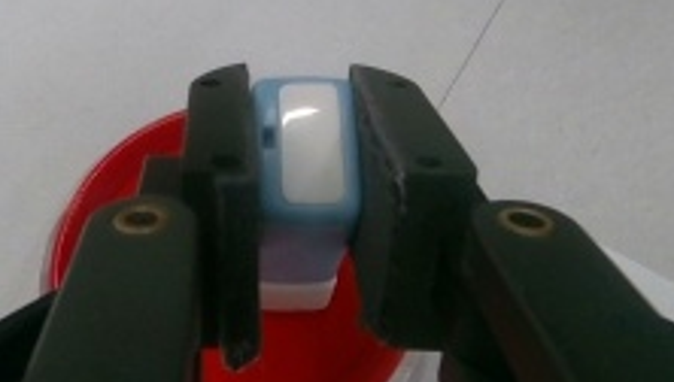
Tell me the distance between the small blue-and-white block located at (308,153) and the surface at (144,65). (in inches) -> 3.5
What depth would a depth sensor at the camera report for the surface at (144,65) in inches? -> 6.7
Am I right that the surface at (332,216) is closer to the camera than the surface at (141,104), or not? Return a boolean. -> true
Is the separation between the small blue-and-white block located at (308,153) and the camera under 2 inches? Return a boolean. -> false
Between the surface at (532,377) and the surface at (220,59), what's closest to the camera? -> surface at (532,377)
